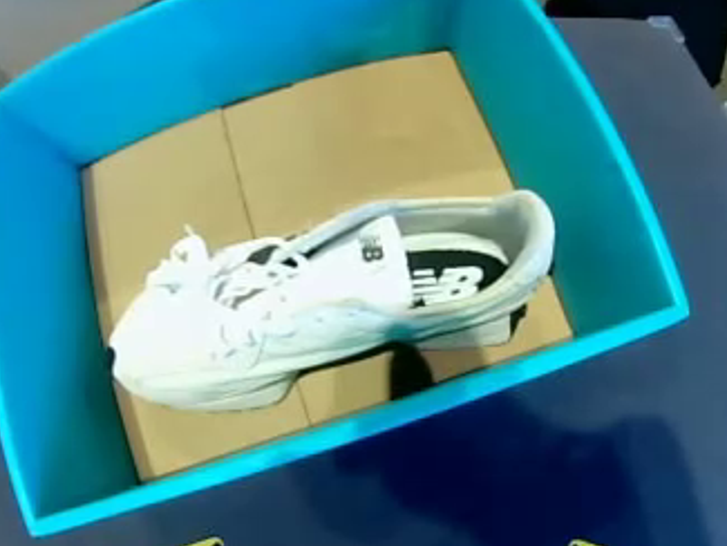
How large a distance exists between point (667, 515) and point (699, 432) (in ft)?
0.259

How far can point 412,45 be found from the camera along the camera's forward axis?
0.393m

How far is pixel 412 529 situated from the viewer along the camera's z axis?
30.2cm

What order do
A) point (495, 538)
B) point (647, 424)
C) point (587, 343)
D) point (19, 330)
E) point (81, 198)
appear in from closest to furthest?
point (587, 343)
point (19, 330)
point (495, 538)
point (647, 424)
point (81, 198)

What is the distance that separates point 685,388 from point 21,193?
21.55 inches

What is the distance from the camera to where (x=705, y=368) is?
1.095 feet

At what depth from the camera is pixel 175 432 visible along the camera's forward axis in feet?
1.046

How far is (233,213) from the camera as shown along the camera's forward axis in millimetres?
364

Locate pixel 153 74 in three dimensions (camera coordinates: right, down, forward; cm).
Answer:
(-16.2, -16.1, 32.0)

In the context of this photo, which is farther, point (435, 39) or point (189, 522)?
point (435, 39)

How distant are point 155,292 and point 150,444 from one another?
0.403 ft

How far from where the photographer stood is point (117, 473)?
0.284 m

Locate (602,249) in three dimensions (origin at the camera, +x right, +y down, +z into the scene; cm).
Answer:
(14.7, -2.0, 26.8)

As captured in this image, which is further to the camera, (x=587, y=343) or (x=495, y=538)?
(x=495, y=538)

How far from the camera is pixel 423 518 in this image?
0.305m

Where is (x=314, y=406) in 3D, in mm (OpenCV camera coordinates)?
(-36, 94, 325)

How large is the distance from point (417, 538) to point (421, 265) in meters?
0.196

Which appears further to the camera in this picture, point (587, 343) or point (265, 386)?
point (265, 386)

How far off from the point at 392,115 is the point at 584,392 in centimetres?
27.5

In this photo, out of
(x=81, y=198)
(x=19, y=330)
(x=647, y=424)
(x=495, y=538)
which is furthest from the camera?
(x=81, y=198)

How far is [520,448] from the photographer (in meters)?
0.318

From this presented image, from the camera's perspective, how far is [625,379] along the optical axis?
1.087ft

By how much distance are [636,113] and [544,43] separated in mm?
218
